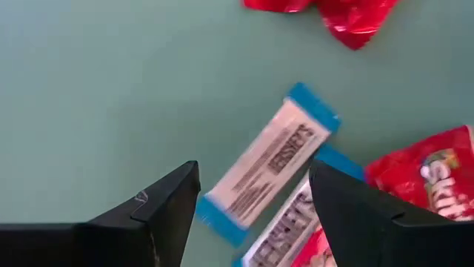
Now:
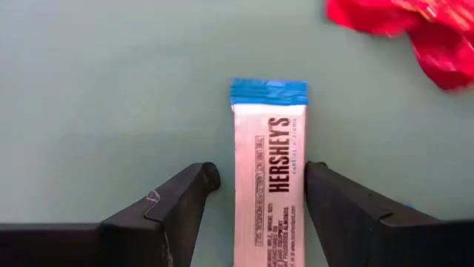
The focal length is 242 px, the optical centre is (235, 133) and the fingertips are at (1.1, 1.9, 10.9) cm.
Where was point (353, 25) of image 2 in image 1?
[268, 8]
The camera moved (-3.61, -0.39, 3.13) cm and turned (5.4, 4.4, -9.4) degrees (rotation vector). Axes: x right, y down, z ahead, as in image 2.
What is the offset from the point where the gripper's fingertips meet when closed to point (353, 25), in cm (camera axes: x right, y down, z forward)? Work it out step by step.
Same point in image 1: (268, 8)
Lens distortion: small
With the camera's turn undone = (268, 8) rotated by (-5.4, -4.4, 9.4) degrees = (265, 42)
Disparity in x = 265 - 353 = -88 px
Pixels from centre = 265 - 235 = 30 px
Depth = (focal length × move right - pixels from centre × move ahead) / disparity = (242 × (-3.61) - 30 × 3.13) / (-88) = (-873.62 - 93.9) / (-88) = -967.52 / (-88) = 11.0 cm
Right of the camera = (x - centre x) × depth / focal length = (353 - 235) × 11.0 / 242 = 5.4 cm
Down from the camera = (y - centre y) × depth / focal length = (25 - 133) × 11.0 / 242 = -4.9 cm
From the fingertips = (right, down, depth) - fingertips = (5.4, -4.9, 11.0) - (1.1, 1.9, 10.9) = (4.3, -6.8, 0.1) cm
Between the fingers? no
